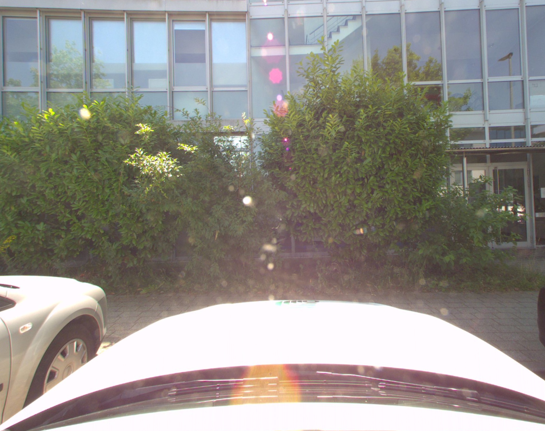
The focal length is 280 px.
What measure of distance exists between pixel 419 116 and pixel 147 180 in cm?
460

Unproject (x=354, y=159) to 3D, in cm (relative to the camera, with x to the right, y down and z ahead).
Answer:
(132, -89, 431)

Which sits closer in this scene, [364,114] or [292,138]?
[364,114]

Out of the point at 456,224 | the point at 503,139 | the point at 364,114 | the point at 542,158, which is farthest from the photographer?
the point at 542,158

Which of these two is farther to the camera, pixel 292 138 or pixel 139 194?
pixel 292 138

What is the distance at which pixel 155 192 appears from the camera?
12.5 ft

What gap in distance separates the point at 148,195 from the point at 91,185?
3.98 ft

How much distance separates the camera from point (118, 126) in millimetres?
4455

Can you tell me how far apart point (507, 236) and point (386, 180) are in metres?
2.38

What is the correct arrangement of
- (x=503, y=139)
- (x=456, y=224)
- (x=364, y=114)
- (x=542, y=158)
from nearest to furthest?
(x=364, y=114), (x=456, y=224), (x=503, y=139), (x=542, y=158)

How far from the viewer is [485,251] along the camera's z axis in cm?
404

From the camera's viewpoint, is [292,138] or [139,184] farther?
[139,184]

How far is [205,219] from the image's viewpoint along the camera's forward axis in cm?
432

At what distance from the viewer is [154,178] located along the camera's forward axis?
4.06m

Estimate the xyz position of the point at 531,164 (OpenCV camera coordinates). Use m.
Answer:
(7.77, -1.48, 7.62)

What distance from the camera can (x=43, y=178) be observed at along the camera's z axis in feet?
14.5

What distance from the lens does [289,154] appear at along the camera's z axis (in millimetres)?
4492

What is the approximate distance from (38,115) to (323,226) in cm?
485

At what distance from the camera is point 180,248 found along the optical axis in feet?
17.1

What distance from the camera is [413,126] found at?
4232 millimetres

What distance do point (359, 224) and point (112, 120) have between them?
171 inches

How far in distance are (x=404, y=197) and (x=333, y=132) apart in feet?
5.02

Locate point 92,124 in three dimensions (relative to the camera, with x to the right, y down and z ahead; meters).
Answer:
(-2.76, -1.39, 4.41)
